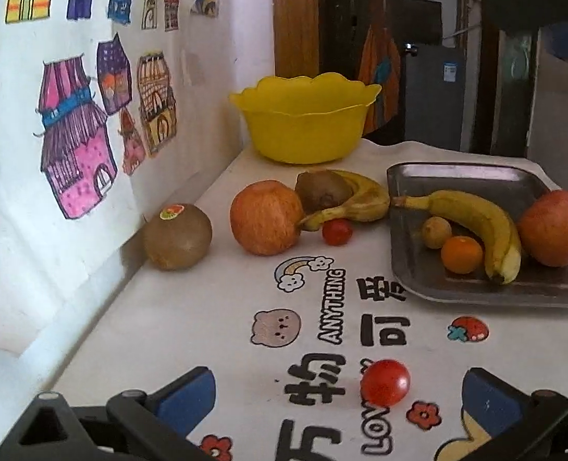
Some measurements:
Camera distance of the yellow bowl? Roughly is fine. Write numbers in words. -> four hundred seventy-four millimetres
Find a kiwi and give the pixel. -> column 178, row 236
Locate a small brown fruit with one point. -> column 436, row 231
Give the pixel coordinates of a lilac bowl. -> lilac bowl not found
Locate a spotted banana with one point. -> column 362, row 202
